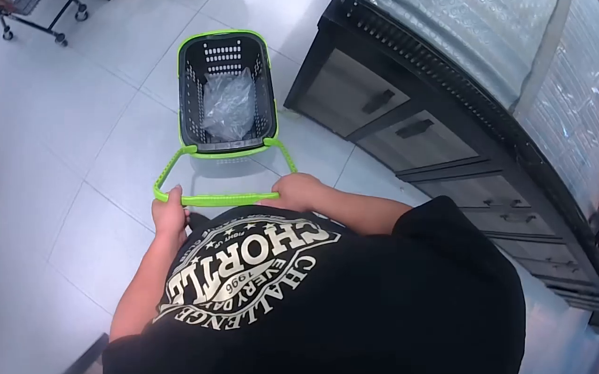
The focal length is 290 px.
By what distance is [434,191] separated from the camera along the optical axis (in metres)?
1.43

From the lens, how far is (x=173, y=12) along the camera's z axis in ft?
4.46

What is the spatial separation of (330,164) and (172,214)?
1.06m

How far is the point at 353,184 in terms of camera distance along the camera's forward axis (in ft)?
5.06

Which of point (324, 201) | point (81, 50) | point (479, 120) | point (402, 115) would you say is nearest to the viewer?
point (324, 201)

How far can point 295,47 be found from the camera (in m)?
1.44

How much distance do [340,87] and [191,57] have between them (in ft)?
2.01

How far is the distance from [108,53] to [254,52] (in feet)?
2.97

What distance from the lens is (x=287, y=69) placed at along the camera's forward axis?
1.46 meters

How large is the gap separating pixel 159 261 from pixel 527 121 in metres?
1.03

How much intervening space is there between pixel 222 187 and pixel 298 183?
91.5 centimetres

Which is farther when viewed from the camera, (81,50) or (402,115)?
(81,50)

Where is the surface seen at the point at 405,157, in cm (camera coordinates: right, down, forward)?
(48.5, -12.2, 125.2)

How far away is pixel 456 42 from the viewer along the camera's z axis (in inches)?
25.92

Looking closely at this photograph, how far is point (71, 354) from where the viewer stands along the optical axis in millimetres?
1298

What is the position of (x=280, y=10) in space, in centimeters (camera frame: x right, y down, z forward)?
(-8.7, -103.0, 147.9)

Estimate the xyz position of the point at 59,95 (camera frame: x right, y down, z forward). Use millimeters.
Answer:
(-1321, -463, 1132)

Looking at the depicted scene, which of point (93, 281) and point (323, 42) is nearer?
point (323, 42)

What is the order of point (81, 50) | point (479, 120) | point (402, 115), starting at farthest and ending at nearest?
point (81, 50)
point (402, 115)
point (479, 120)

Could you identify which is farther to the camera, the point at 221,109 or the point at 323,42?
the point at 221,109

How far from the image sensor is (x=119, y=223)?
4.310 ft

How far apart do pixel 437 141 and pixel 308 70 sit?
56.0cm

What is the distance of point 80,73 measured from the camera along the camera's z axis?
3.851ft
